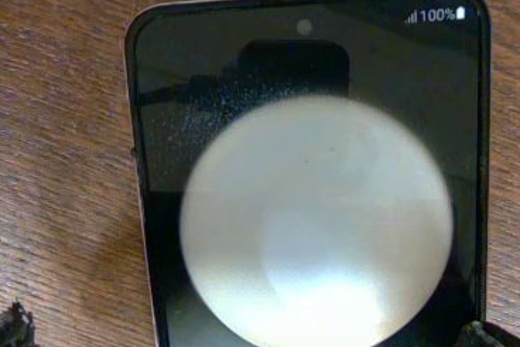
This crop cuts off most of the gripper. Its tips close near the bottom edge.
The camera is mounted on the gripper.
Q: Relative to the hand, does the phone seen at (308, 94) fall on the left or right?
A) left
B) right
A: B)
Q: How far is it, along the gripper's heading, from the fingertips to the phone?
A: 21 mm
Q: Do the fingers need to come up or go down in the wrist cam's view to aim at the phone?
A) down
B) up
A: B)
